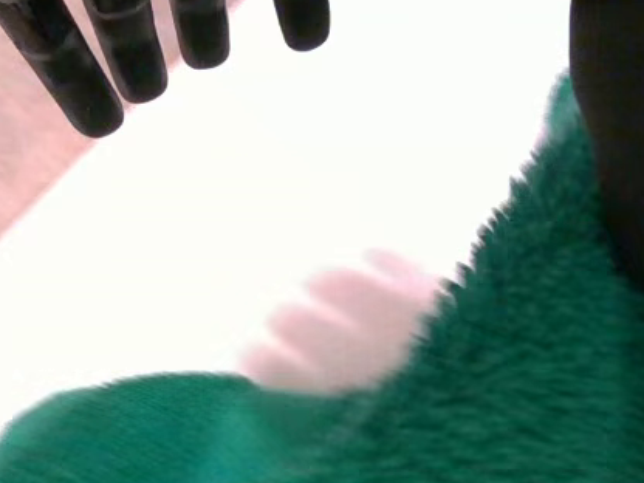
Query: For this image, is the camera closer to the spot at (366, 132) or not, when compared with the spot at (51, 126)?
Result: yes
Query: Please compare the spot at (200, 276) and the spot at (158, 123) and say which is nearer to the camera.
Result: the spot at (200, 276)
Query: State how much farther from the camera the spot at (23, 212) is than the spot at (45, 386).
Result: approximately 16.3 cm
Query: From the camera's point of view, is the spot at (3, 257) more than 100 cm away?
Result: no
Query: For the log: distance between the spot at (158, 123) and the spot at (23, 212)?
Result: approximately 15.1 cm
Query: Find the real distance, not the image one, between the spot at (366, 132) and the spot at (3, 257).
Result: approximately 33.0 cm
